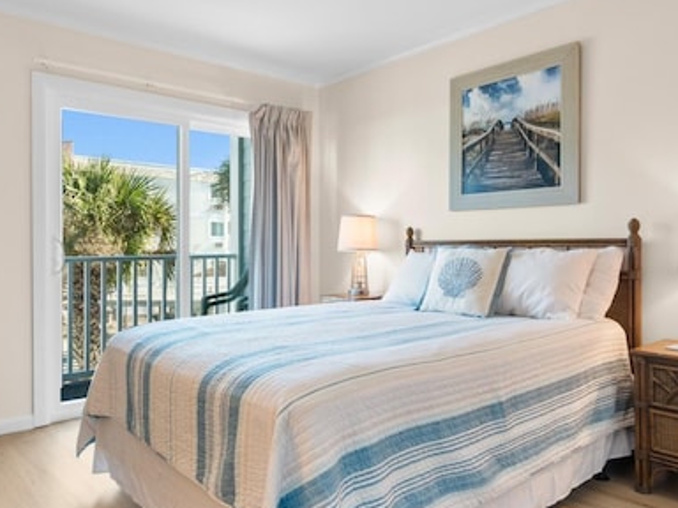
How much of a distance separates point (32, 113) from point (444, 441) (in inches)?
121

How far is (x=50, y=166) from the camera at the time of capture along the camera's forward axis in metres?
3.46

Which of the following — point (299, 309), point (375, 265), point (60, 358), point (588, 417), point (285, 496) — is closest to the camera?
point (285, 496)

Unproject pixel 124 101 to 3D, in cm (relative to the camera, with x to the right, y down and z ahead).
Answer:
(-146, -104, 372)

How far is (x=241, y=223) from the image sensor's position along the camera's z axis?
4.51 meters

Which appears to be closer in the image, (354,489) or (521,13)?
(354,489)

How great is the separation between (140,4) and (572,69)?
2.54 m

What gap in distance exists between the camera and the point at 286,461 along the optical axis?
4.62ft

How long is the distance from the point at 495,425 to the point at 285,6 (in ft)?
8.66

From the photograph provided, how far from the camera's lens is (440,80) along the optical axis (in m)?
3.78

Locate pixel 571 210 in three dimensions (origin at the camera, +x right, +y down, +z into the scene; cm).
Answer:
(133, -25, 311)

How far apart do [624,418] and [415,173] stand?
2.11m

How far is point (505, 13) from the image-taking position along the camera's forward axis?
333cm

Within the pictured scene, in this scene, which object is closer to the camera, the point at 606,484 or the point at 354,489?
the point at 354,489

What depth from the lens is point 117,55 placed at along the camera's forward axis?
12.0ft

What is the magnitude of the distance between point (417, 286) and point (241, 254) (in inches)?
69.8

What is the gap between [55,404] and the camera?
3.52m

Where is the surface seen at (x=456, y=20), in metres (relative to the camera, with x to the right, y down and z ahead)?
(0.75, -1.49, 3.46)

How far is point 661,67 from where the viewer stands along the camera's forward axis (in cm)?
274

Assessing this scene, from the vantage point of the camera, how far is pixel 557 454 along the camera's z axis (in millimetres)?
2162

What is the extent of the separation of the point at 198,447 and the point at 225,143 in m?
3.08

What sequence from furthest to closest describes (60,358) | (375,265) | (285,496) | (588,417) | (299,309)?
(375,265) > (60,358) > (299,309) > (588,417) > (285,496)

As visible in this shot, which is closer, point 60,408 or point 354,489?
point 354,489
